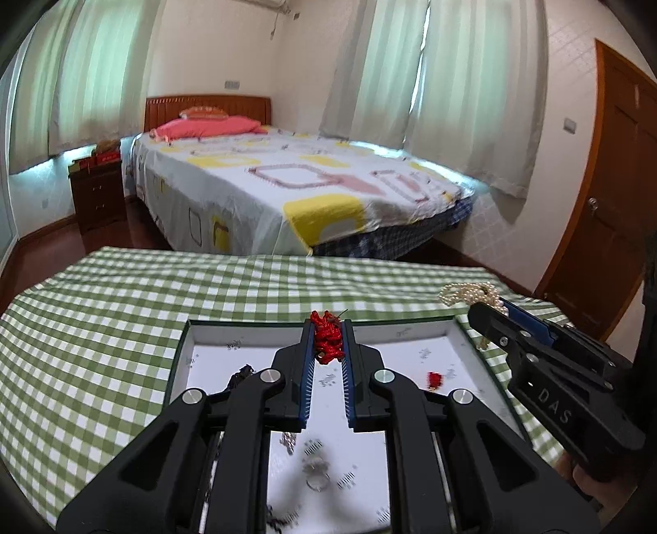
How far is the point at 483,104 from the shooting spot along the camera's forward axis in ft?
3.562

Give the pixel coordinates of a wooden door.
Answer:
[616,185]

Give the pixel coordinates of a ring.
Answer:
(317,481)

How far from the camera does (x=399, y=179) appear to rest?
39.51 inches

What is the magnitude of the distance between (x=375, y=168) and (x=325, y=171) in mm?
371

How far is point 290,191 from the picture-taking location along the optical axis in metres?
0.527

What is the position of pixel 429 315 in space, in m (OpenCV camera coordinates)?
(0.146, 0.073, 0.342)

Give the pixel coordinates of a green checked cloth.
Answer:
(102, 328)

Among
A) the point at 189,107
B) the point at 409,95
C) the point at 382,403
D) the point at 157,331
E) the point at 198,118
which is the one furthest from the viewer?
the point at 189,107

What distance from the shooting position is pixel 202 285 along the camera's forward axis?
13.08 inches

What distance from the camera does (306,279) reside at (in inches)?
15.93

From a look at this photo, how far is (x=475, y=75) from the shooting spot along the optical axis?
1.029 m

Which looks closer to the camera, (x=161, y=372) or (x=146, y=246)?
(x=161, y=372)

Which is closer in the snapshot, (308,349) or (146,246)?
(308,349)

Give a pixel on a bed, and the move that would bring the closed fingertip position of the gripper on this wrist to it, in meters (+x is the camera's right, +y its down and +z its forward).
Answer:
[287,185], offset (-0.097, -0.222, 0.436)

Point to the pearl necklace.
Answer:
[468, 294]

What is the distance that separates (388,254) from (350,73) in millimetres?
1689

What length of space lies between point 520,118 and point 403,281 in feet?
4.671

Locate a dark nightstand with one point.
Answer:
[98,192]

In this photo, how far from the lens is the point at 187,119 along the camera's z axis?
5.000 feet

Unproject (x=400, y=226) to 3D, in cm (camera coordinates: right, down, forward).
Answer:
(22.7, -12.2, 78.0)

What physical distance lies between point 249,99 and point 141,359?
8.990ft

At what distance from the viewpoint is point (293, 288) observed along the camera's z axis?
366 millimetres
